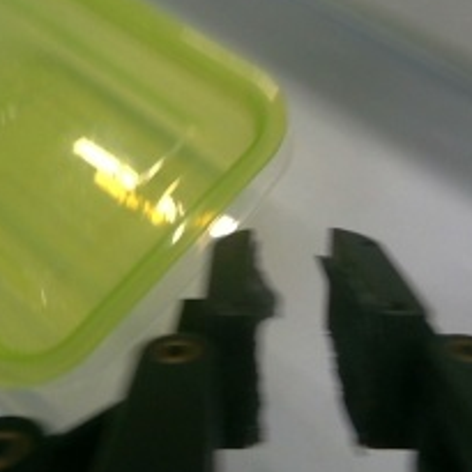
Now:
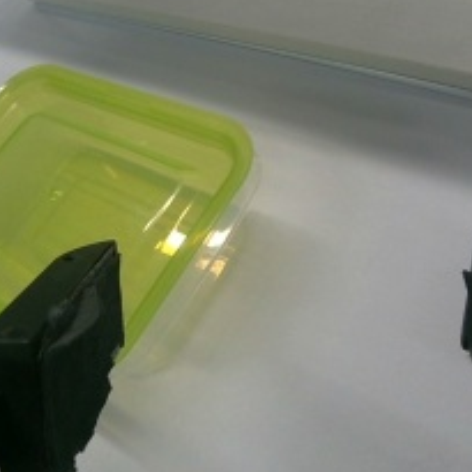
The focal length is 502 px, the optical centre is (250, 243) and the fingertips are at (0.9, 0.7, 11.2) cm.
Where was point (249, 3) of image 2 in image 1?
out of view
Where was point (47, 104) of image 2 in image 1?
out of view
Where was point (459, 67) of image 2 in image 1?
out of view
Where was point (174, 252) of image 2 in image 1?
[165, 230]
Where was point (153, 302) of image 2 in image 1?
[134, 289]
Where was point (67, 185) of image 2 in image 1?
[19, 97]
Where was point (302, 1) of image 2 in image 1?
out of view
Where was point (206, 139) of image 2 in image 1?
[226, 94]
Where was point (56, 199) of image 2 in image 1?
[4, 113]
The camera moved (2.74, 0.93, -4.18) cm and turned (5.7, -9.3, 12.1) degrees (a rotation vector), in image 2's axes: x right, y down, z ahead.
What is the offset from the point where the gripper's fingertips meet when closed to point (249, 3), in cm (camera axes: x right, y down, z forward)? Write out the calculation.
In image 1: out of view, so can't triangulate
Depth: about 27.7 cm
Right of the camera = (x - centre x) * depth / focal length = (249 - 250) * 27.7 / 502 = -0.1 cm
Down from the camera = (y - centre y) * depth / focal length = (3 - 243) * 27.7 / 502 = -13.2 cm
Offset = (right, down, depth) - fingertips = (-0.1, -13.2, 27.7) - (0.9, 0.7, 11.2) = (-1.0, -13.9, 16.5) cm
Between the fingers? no
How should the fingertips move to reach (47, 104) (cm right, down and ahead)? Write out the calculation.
In image 1: out of view, so can't triangulate
Depth: about 24.2 cm
Right of the camera = (x - centre x) * depth / focal length = (47 - 250) * 24.2 / 502 = -9.8 cm
Down from the camera = (y - centre y) * depth / focal length = (104 - 243) * 24.2 / 502 = -6.7 cm
Offset = (right, down, depth) - fingertips = (-9.8, -6.7, 24.2) - (0.9, 0.7, 11.2) = (-10.7, -7.4, 13.0) cm
Between the fingers? no
